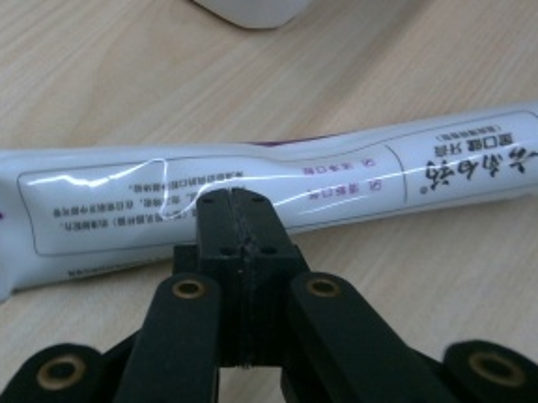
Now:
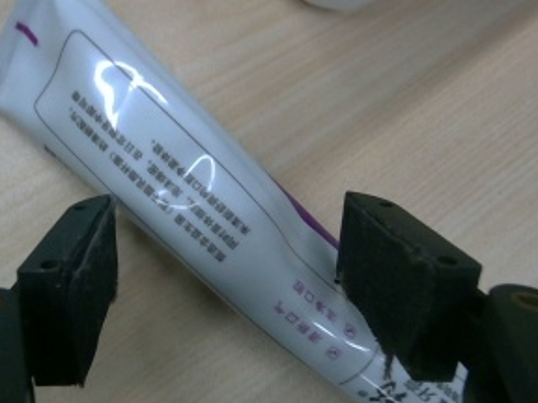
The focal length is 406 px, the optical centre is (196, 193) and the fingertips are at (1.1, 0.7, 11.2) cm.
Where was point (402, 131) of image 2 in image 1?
[366, 94]
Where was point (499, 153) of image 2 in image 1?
[460, 89]
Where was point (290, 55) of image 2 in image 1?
[251, 66]
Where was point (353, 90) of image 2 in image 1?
[310, 77]
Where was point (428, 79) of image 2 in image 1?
[371, 53]
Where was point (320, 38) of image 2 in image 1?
[270, 49]
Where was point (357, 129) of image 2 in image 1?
[325, 103]
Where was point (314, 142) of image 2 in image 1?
[293, 121]
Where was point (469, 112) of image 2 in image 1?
[418, 66]
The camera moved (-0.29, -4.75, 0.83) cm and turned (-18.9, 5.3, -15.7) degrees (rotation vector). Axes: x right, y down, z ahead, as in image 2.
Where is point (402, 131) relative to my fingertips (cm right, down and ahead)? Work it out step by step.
Same point in image 1: (366, 94)
Lens distortion: small
With the camera's turn undone = (366, 94) rotated by (18.9, -5.3, 15.7) degrees = (383, -4)
Parallax in y = -4 − 131 = -135 px
Pixels from centre = -4 − 193 = -197 px
Depth = (focal length × move down − pixels from centre × move ahead) ÷ parallax = (406 × (-4.75) − (-197) × 0.83) ÷ (-135) = (-1928.5 − (-163.51)) ÷ (-135) = -1764.99 ÷ (-135) = 13.1 cm
Right of the camera = (x − centre x) × depth ÷ focal length = (402 − 196) × 13.1 ÷ 406 = 6.6 cm
Down from the camera = (y − centre y) × depth ÷ focal length = (131 − 193) × 13.1 ÷ 406 = -2.0 cm
From the fingertips = (right, down, depth) − fingertips = (6.6, -2.0, 13.1) − (1.1, 0.7, 11.2) = (5.5, -2.7, 1.9) cm
Would closing now pinch that exact spot? no
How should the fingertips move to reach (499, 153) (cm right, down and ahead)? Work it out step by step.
Same point in image 1: (460, 89)
Lens distortion: small
With the camera's turn undone = (460, 89) rotated by (18.9, -5.3, 15.7) degrees = (474, 21)
Parallax in y = 21 − 153 = -132 px
Pixels from centre = 21 − 193 = -172 px
Depth = (focal length × move down − pixels from centre × move ahead) ÷ parallax = (406 × (-4.75) − (-172) × 0.83) ÷ (-132) = (-1928.5 − (-142.76)) ÷ (-132) = -1785.74 ÷ (-132) = 13.5 cm
Right of the camera ≈ 10.2 cm
Down from the camera ≈ -1.3 cm
From the fingertips = (right, down, depth) − fingertips = (10.2, -1.3, 13.5) − (1.1, 0.7, 11.2) = (9.1, -2.0, 2.3) cm
Would closing now pinch that exact spot? no
